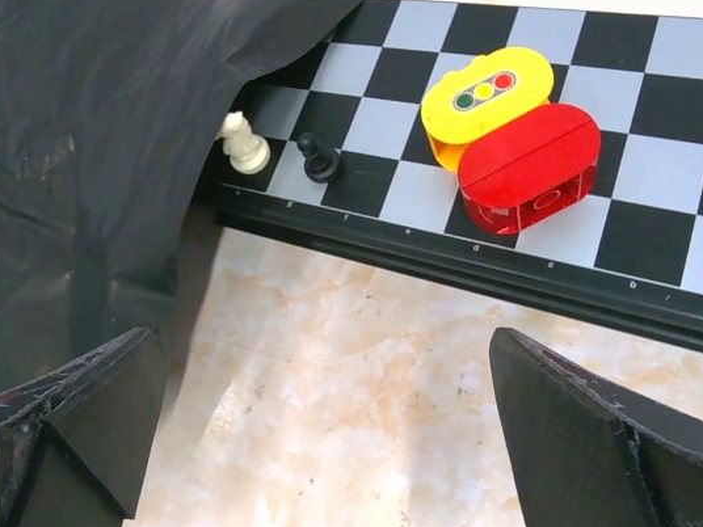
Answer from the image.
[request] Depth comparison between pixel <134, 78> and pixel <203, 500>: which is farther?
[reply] Pixel <134, 78>.
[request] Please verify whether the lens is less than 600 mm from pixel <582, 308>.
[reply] Yes.
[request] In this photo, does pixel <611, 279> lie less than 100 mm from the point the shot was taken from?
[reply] No.
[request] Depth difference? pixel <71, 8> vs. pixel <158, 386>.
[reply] 354 mm.
